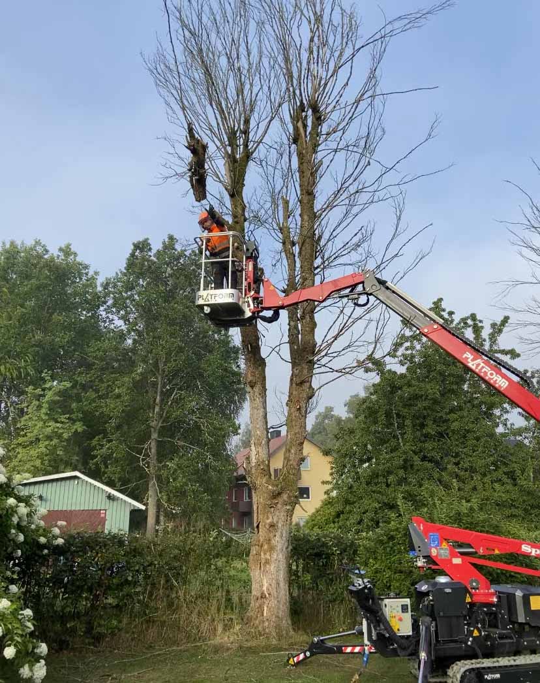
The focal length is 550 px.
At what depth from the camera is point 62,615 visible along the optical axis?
7.14 meters

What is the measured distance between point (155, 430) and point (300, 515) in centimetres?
1629

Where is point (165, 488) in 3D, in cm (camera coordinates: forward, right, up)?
(2641, -502, -706)

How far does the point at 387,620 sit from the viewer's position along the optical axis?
524cm

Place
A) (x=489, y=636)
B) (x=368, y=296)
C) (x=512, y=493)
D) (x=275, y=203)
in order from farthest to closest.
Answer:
1. (x=512, y=493)
2. (x=275, y=203)
3. (x=368, y=296)
4. (x=489, y=636)

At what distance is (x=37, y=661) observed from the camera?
425 centimetres

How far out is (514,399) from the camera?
20.1ft

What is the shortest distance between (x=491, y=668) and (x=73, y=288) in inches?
1327

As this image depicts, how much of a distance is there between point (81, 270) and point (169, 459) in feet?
48.5

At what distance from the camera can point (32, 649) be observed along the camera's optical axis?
14.1 feet

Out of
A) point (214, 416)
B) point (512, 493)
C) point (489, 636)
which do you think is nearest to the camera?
point (489, 636)

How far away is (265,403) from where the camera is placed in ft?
27.9

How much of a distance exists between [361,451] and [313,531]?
19.9 feet

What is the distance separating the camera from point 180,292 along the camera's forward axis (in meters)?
30.3

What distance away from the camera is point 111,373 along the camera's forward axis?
98.6 feet

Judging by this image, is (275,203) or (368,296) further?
(275,203)

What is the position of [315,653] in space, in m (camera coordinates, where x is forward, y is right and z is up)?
(5.69, 0.47, -3.23)

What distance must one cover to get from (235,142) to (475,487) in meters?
10.4

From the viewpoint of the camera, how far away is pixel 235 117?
937 centimetres

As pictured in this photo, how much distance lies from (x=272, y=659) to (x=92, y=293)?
3124 cm

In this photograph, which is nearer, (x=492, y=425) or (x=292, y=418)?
(x=292, y=418)

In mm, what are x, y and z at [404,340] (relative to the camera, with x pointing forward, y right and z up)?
(12031, 2946, 21)

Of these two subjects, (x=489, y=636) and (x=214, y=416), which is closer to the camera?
(x=489, y=636)
